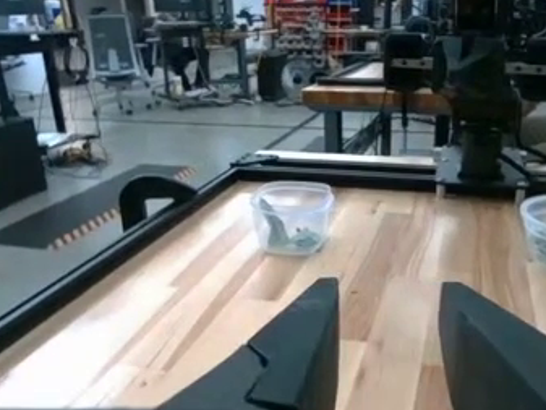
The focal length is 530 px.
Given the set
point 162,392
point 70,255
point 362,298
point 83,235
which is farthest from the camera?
point 83,235

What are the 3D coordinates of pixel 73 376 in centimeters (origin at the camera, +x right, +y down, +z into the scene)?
(-14.4, 12.6, 40.5)

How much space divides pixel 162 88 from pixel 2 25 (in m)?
2.281

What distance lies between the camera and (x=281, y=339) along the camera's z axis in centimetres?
7.8

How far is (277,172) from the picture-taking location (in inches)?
32.60

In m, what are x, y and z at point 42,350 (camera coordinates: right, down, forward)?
(-0.179, 0.116, 0.439)

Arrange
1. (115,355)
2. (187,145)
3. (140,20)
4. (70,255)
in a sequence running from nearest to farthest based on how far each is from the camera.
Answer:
(115,355), (70,255), (187,145), (140,20)

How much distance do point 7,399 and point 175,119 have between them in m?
5.174

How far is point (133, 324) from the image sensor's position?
46.7cm

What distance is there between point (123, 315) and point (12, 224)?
305.1 centimetres

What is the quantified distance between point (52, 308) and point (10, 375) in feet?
0.289

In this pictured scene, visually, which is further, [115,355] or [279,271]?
[279,271]

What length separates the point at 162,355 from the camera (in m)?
0.419

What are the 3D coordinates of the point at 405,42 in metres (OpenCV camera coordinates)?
(0.146, -0.177, 0.562)

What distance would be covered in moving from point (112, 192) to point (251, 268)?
3284mm

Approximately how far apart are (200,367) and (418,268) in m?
0.242

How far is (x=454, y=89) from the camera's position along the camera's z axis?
508 mm

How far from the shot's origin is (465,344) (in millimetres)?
82

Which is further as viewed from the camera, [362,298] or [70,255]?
[70,255]

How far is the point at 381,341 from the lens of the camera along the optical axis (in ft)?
1.339

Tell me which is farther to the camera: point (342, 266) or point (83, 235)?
point (83, 235)

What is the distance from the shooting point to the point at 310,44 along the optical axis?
17.515ft

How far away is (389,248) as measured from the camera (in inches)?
22.37
